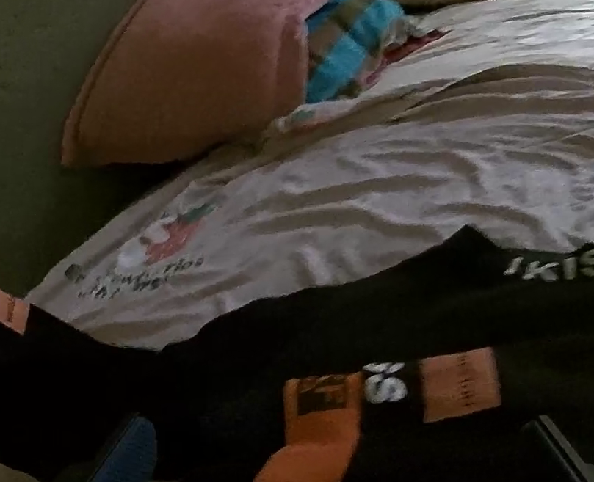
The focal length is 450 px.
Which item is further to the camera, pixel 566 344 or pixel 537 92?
pixel 537 92

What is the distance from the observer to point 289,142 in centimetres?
63.6

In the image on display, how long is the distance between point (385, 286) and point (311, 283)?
7.6cm

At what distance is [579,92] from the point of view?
459 millimetres

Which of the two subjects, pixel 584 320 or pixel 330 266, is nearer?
pixel 584 320

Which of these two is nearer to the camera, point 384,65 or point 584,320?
point 584,320

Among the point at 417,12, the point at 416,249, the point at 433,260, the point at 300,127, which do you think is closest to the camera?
the point at 433,260

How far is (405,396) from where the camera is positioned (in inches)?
9.19

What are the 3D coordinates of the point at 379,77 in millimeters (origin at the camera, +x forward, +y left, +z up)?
(843, -157, 328)

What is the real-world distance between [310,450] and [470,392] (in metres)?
0.092

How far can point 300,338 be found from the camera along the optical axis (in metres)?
0.306

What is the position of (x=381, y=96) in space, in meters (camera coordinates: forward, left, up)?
(0.608, -0.115, 0.207)

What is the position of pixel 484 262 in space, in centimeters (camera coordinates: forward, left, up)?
(29.7, -13.1, -1.3)

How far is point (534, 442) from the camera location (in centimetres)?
9.4

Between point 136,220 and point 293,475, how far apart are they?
1.677ft

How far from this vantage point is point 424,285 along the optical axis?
1.011 ft

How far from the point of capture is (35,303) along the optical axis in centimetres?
55.2

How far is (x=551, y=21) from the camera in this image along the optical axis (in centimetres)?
90.4

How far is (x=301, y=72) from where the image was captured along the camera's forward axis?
25.71 inches

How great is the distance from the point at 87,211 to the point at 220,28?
0.393m

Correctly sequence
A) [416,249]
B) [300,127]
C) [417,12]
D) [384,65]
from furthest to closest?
[417,12]
[384,65]
[300,127]
[416,249]

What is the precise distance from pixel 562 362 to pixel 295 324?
0.605 ft

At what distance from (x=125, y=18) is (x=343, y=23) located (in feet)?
1.476
